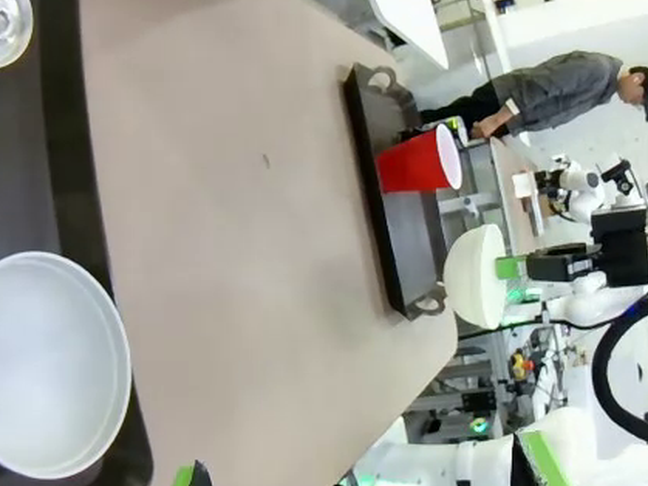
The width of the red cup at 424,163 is 8.0 centimeters.
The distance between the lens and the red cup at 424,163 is 80.3 centimeters.
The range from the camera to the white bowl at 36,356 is 29.6 centimeters.
